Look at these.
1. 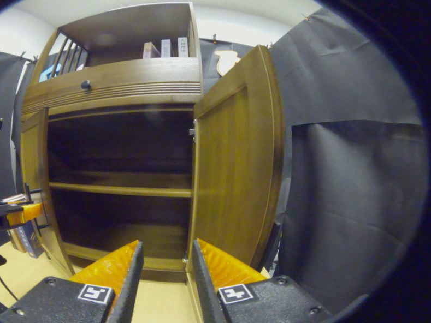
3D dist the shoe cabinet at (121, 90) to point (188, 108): 6.9 in
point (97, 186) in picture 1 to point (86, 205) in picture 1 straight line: 17.8 in
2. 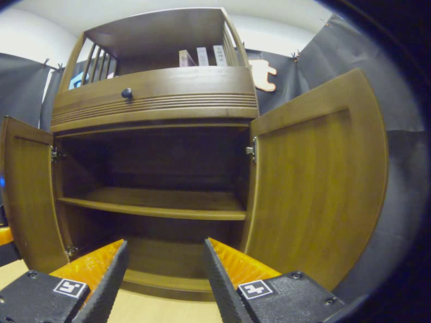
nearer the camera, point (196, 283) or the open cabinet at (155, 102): the open cabinet at (155, 102)
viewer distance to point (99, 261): 3.3 in
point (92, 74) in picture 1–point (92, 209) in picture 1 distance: 28.5 in
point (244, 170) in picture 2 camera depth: 19.1 in
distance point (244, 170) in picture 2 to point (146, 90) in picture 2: 13.5 in
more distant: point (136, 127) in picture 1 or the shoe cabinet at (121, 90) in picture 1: point (136, 127) in picture 1
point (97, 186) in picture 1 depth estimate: 15.6 in
